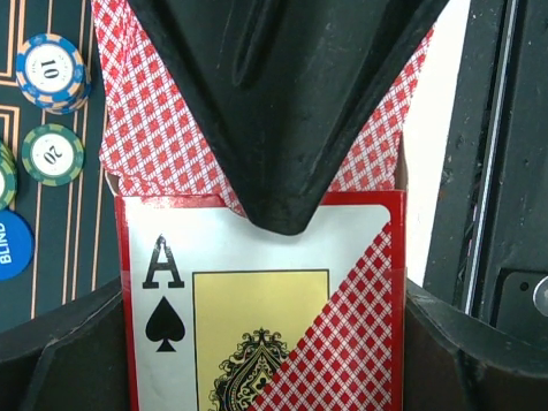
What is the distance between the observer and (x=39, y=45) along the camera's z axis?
27.3 centimetres

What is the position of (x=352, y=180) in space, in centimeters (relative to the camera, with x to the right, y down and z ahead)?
(1.8, -0.6, 10.3)

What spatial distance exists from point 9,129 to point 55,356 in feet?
0.90

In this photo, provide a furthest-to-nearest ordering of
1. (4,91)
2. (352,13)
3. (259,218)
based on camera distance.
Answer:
(4,91), (259,218), (352,13)

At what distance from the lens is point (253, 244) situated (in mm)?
101

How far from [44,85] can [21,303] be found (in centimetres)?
14.6

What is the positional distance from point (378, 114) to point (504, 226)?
0.25 metres

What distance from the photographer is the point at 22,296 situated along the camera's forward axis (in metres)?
0.31

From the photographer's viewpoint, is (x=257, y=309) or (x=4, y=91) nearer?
(x=257, y=309)

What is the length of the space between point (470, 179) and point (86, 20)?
0.894 ft

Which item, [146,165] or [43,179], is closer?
[146,165]

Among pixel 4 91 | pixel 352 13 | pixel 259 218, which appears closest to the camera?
pixel 352 13

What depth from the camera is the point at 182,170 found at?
0.340 ft

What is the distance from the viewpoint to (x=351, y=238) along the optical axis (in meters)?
0.10

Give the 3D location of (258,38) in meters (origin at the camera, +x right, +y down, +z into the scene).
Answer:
(-0.002, -0.027, 0.074)

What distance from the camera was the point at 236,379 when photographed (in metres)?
0.10

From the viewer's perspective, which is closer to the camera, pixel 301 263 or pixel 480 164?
pixel 301 263

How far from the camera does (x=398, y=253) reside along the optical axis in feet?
0.33

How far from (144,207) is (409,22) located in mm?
66

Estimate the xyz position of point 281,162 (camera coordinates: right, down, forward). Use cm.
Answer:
(0.1, -0.8, 8.5)

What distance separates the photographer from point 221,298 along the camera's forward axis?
102 mm

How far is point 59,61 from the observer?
273mm
